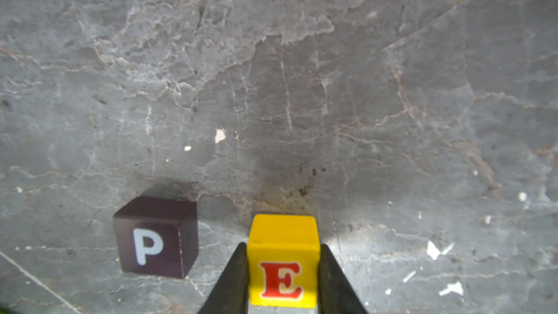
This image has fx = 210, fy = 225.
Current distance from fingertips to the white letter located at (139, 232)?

Approximately 6.5 cm.

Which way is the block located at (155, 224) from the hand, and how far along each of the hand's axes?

Left by 5.6 cm, up by 1.6 cm, back by 0.0 cm.

